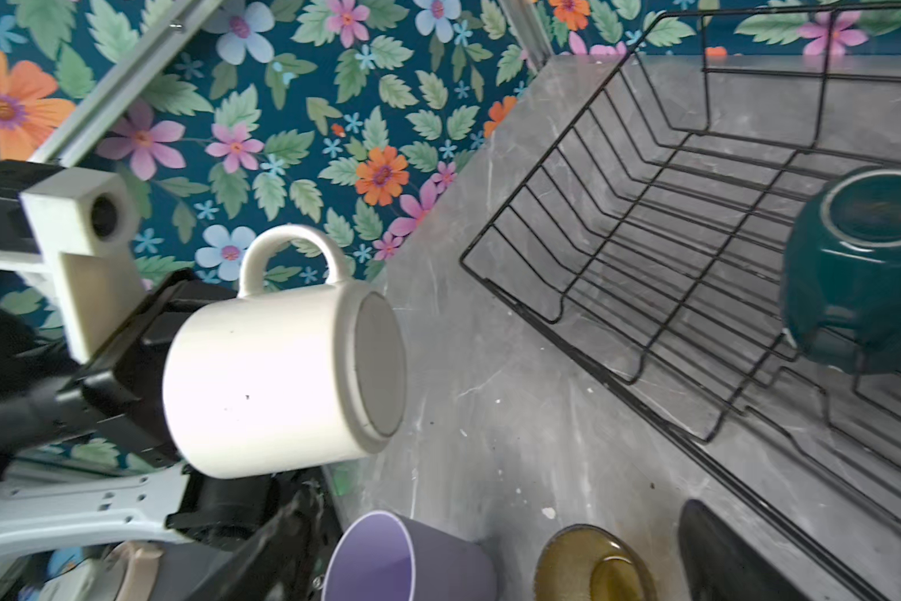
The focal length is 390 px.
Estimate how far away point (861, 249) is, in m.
0.193
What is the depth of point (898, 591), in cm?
22.5
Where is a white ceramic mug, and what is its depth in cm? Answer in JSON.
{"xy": [284, 369], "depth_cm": 16.0}
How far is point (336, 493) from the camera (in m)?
0.496
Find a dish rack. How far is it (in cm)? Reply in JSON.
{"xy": [645, 222], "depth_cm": 44.0}
